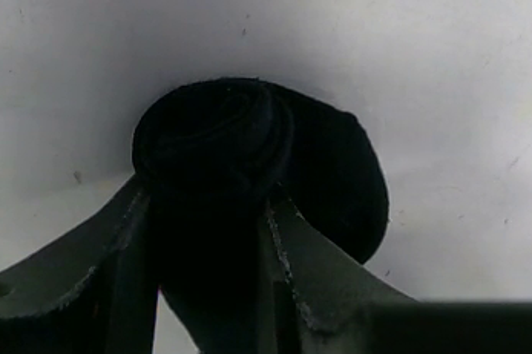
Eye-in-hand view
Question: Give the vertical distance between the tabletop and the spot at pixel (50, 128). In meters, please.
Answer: around 0.000m

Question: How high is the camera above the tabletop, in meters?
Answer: around 0.115m

